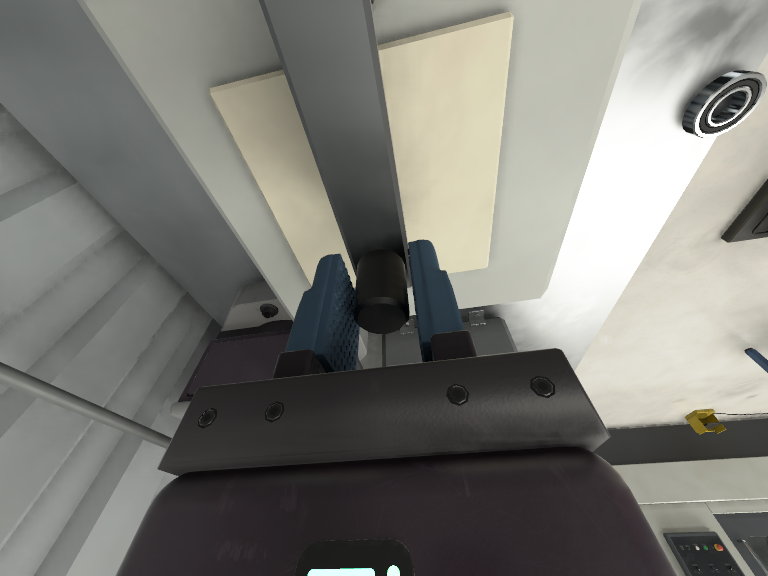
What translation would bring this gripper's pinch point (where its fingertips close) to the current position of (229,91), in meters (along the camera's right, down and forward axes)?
(-0.082, -0.101, 0.014)

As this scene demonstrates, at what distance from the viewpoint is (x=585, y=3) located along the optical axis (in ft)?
0.42

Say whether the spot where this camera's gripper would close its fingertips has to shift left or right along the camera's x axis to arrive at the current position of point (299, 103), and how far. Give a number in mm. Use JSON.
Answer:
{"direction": "left", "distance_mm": 27}

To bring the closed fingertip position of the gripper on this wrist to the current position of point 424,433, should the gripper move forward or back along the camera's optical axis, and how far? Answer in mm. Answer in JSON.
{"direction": "back", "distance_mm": 76}

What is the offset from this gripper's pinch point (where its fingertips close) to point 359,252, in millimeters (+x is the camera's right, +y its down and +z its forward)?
(-11, -13, 0)

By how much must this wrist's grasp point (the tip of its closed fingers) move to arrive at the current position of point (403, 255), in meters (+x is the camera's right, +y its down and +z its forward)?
(0.011, -0.011, 0.002)

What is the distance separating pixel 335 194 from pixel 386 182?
0.02 metres

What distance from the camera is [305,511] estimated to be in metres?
0.05

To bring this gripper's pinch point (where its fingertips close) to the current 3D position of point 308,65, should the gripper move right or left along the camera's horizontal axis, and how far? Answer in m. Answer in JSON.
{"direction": "left", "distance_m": 0.022}

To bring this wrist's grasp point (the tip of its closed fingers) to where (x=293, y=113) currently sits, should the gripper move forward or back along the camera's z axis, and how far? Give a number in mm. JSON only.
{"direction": "forward", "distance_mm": 21}

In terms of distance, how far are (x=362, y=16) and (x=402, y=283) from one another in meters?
0.09

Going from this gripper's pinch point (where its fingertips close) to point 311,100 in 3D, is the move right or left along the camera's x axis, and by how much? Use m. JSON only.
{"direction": "left", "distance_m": 0.023}

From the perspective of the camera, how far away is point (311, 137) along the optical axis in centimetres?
9.6

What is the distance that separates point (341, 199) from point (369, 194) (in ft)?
0.04

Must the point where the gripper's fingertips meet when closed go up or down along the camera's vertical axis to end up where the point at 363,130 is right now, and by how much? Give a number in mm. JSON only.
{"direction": "up", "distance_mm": 51}

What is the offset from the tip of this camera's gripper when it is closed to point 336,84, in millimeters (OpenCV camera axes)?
(-14, -60, -46)

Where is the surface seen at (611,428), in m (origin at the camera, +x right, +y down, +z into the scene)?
(2.865, 1.769, 3.394)

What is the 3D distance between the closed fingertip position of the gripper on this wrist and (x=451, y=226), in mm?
99

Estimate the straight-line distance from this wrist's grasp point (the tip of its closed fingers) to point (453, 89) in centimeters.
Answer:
11.0

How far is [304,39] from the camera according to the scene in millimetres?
78
